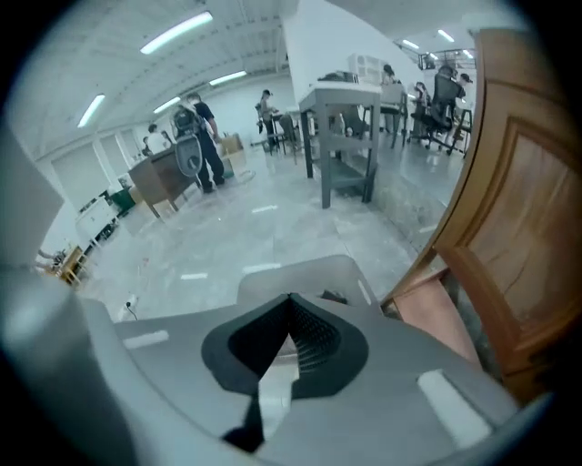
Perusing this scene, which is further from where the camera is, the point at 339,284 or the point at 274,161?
the point at 274,161

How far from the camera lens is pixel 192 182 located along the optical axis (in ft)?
5.955

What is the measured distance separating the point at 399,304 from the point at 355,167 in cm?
111.6

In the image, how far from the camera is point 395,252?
0.626m

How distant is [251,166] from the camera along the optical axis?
2.337 meters

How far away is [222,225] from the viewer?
3.473 ft

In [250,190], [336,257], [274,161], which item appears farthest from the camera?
[274,161]

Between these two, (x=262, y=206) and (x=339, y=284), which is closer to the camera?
(x=339, y=284)

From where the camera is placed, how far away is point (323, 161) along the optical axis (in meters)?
0.793

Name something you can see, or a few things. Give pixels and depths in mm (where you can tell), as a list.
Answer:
- basket (291,273): 449 mm
- cabinet (518,210)

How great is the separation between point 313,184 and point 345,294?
111.0 centimetres

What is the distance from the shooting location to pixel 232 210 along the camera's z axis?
47.84 inches

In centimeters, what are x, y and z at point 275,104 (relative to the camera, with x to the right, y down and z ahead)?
(-48.0, -398.5, 362.6)

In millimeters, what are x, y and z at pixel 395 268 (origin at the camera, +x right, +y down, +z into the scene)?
(518, 208, 564)

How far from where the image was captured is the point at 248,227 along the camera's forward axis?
0.985 metres

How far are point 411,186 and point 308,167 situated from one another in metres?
1.043

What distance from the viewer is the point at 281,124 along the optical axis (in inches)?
86.58

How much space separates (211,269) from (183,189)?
5.042ft
